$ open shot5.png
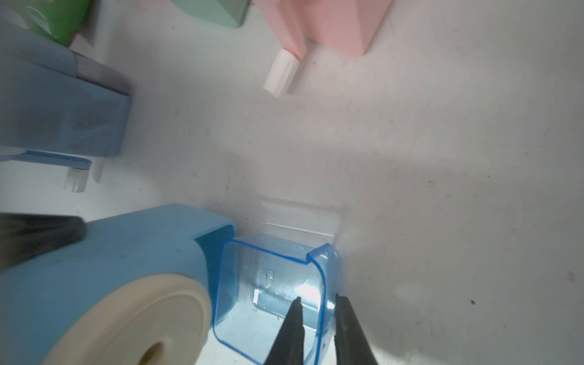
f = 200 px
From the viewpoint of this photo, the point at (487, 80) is 8.8 centimeters away.
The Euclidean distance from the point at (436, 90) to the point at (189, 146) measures 15.0 centimeters.
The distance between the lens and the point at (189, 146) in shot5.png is 14.4 centimeters.
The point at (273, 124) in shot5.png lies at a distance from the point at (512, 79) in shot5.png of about 11.1 centimeters.
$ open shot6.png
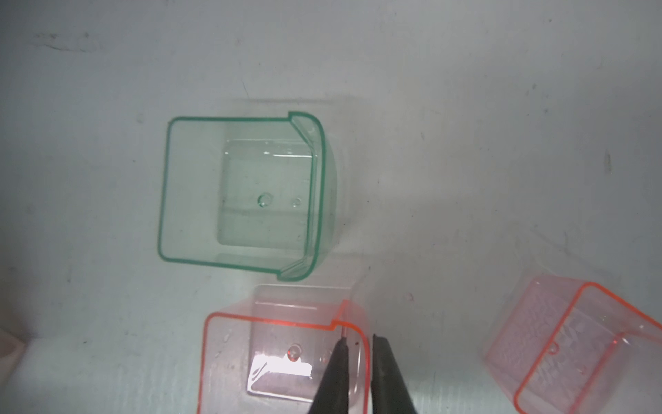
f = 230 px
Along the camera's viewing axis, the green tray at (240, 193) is 11.7 centimeters out.
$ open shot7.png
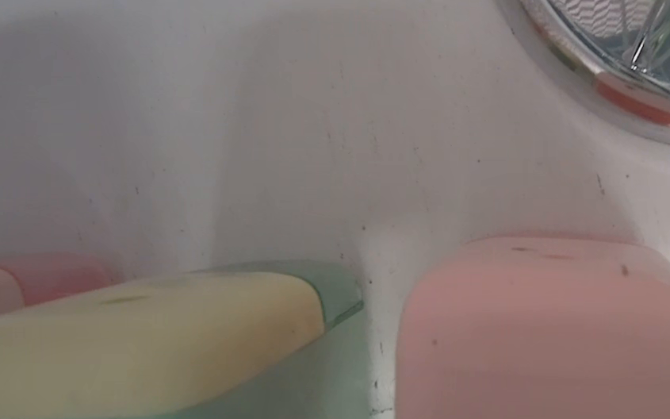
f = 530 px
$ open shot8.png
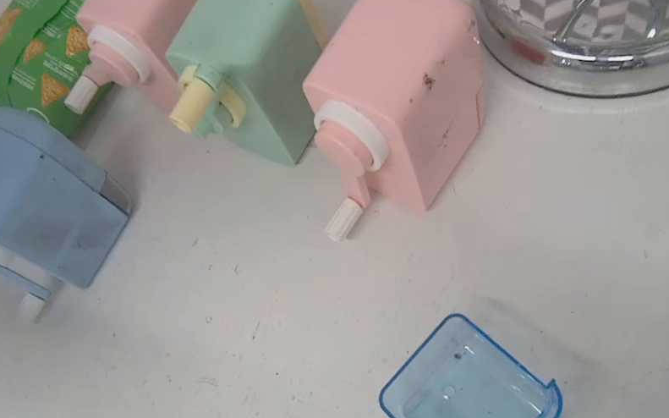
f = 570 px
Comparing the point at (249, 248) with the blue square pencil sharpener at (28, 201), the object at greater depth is the point at (249, 248).
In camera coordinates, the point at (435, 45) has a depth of 23.9 centimeters.
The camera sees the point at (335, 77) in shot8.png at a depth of 24.1 centimeters.
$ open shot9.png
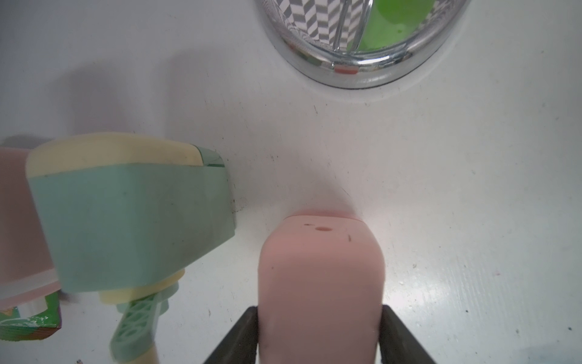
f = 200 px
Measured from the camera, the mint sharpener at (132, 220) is 8.9 centimeters away.
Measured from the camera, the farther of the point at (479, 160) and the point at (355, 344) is the point at (479, 160).
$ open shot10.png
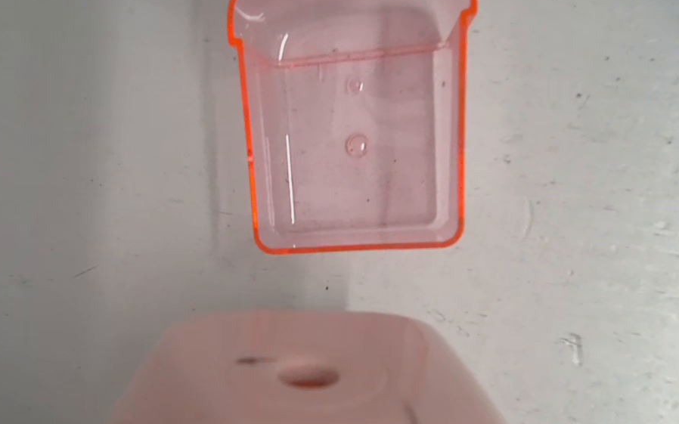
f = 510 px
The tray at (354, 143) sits 15.6 centimeters from the camera.
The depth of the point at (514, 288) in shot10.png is 15.5 centimeters.
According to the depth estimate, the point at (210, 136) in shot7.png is 19.7 centimeters from the camera.
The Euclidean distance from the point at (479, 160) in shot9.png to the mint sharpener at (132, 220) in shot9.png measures 21.5 centimeters.
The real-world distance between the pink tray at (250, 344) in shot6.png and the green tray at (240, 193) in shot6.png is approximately 6.9 centimeters.
